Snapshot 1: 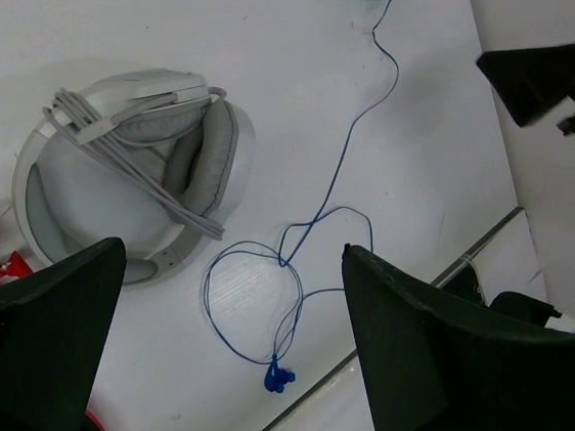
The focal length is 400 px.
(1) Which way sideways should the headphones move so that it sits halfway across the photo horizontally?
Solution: right
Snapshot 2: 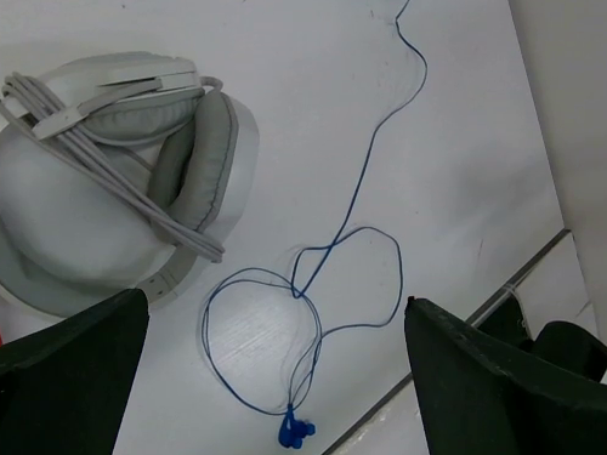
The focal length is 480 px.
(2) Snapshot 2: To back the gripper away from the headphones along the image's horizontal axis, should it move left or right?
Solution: right
